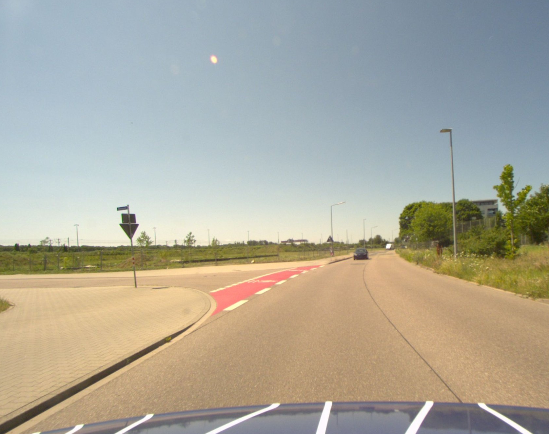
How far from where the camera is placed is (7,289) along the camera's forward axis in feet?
64.5

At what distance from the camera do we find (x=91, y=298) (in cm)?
1267

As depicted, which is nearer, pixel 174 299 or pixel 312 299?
pixel 312 299

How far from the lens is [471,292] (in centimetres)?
916

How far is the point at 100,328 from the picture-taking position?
723 cm

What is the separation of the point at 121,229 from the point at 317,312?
35.9 feet

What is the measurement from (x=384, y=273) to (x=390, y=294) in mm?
7952

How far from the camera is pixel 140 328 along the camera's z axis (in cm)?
706

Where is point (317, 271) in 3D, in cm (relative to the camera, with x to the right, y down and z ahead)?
(321, 392, 2100)

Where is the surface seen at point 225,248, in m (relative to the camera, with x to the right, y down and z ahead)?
(-4.91, 3.56, 33.82)

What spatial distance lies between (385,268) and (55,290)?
64.7 ft

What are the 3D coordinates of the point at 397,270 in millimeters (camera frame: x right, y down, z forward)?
(8334, 3585, 18671)

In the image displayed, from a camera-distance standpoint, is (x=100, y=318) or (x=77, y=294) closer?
(x=100, y=318)

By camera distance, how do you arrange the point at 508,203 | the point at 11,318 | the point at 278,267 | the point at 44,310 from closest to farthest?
1. the point at 11,318
2. the point at 44,310
3. the point at 508,203
4. the point at 278,267

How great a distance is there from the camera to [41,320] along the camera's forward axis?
8478 millimetres

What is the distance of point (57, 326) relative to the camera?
25.2 feet

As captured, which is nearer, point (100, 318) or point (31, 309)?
point (100, 318)

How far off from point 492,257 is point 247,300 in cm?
1509

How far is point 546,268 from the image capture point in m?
11.2

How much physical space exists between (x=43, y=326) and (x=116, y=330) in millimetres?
1983

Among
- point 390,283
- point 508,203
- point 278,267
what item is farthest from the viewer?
point 278,267

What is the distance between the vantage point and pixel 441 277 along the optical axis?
1419 centimetres

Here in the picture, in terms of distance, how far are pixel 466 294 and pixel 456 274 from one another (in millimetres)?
3741
